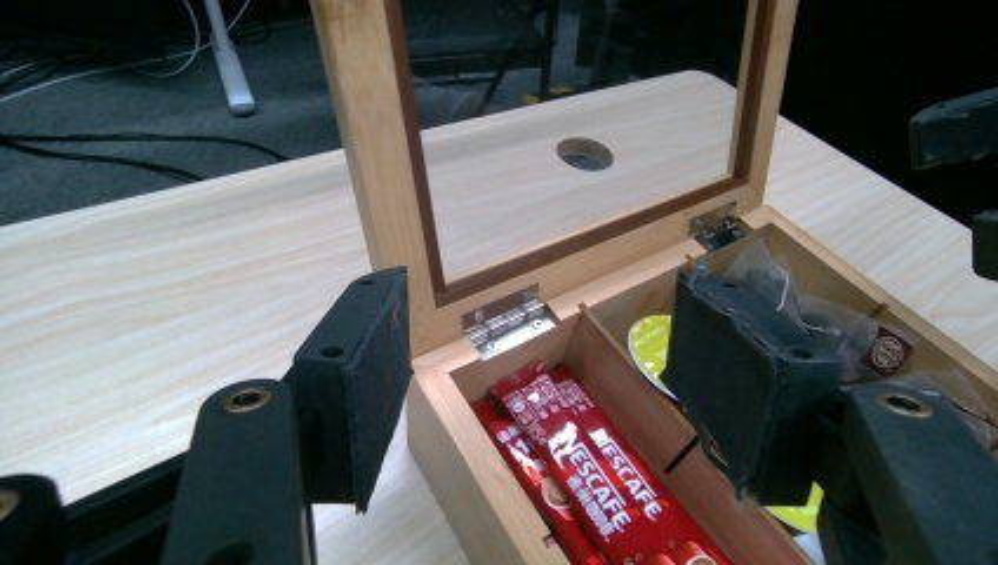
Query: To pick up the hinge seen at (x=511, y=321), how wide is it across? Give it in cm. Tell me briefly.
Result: The hinge seen at (x=511, y=321) is approximately 1.9 cm in width.
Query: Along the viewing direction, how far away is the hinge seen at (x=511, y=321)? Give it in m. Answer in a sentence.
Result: From the lens, the hinge seen at (x=511, y=321) is about 0.214 m away.
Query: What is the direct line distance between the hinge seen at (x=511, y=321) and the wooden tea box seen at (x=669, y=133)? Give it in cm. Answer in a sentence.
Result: A string stretched from the hinge seen at (x=511, y=321) to the wooden tea box seen at (x=669, y=133) would measure 12.7 cm.
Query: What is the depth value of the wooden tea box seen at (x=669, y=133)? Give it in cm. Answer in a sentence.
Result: The depth of the wooden tea box seen at (x=669, y=133) is 25.4 cm.
